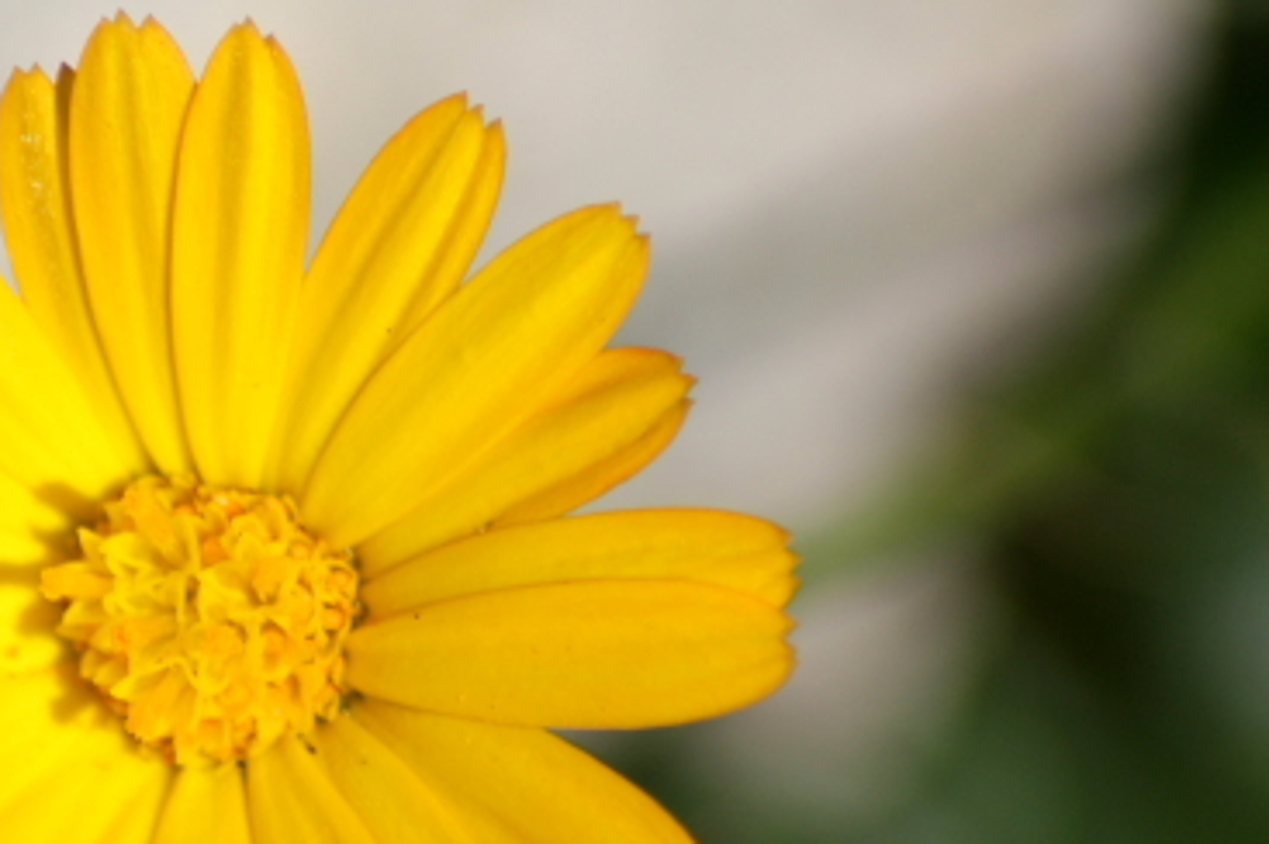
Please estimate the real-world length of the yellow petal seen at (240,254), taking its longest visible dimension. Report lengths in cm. 1.5cm.
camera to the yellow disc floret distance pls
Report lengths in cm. 7.7cm.
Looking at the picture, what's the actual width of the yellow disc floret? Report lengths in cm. 1.1cm.
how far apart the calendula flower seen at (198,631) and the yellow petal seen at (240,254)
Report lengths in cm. 1.4cm.
